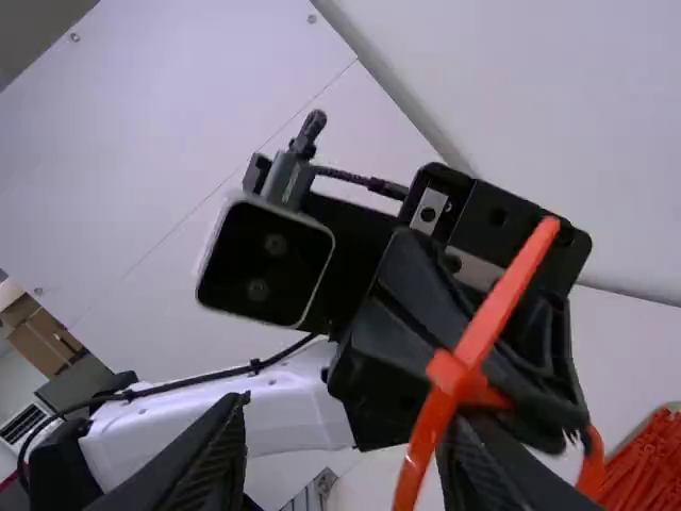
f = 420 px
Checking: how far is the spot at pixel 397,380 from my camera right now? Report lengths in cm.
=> Roughly 16.3 cm.
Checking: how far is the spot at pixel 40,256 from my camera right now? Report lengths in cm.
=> Roughly 77.3 cm.
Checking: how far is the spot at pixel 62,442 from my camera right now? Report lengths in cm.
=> Roughly 25.8 cm.
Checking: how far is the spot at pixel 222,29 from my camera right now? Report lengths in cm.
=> Roughly 77.1 cm.
